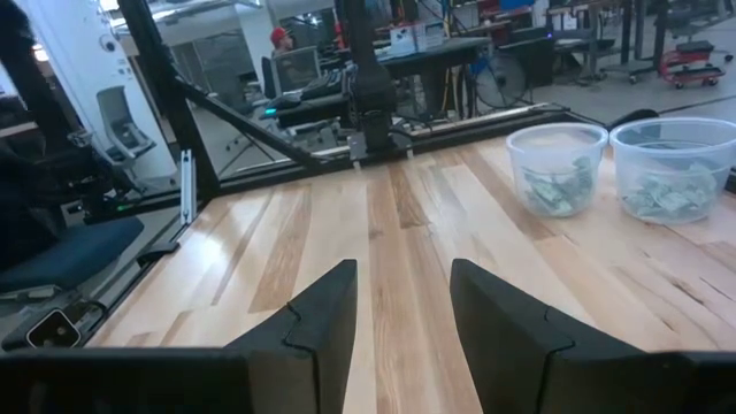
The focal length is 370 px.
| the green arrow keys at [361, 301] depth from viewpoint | can't see any green arrow keys |
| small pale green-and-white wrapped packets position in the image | [554, 191] |
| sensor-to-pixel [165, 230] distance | 649 mm |
